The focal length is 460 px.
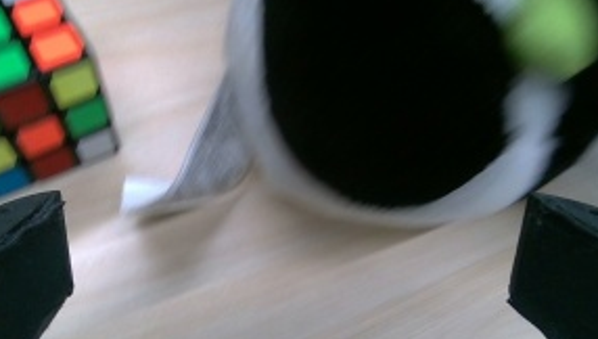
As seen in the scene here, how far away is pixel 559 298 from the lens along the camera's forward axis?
0.079 m

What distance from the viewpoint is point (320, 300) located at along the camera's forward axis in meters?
0.176

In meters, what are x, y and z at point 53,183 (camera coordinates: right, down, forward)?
(-0.104, 0.006, 0.182)

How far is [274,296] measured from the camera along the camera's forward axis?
173mm

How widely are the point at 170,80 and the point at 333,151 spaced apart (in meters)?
0.121

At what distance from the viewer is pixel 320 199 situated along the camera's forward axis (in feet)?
0.486

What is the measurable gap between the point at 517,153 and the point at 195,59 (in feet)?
0.515

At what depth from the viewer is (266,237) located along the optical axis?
18.5 cm

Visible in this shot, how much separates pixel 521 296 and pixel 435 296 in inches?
4.00

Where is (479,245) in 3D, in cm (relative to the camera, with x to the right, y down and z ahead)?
(7.5, 3.2, 19.9)

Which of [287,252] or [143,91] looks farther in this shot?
[143,91]

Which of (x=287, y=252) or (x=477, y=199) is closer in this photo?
(x=477, y=199)

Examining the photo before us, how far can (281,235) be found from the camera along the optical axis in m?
0.187

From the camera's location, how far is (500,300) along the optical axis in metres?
0.187

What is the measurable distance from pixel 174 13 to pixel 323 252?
0.152 meters

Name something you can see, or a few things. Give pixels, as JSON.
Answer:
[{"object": "panda toy", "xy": [392, 68]}]

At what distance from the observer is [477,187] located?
136mm

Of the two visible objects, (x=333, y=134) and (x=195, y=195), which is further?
(x=195, y=195)
